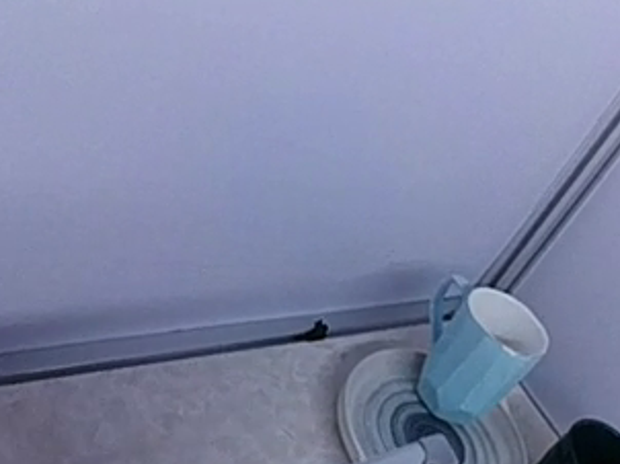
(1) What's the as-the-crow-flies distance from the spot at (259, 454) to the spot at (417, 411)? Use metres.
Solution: 0.165 metres
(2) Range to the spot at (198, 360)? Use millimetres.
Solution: 594 millimetres
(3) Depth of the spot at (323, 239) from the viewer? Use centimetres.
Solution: 64.0 centimetres
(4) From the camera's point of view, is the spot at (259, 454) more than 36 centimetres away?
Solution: yes
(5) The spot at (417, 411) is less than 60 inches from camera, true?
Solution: yes
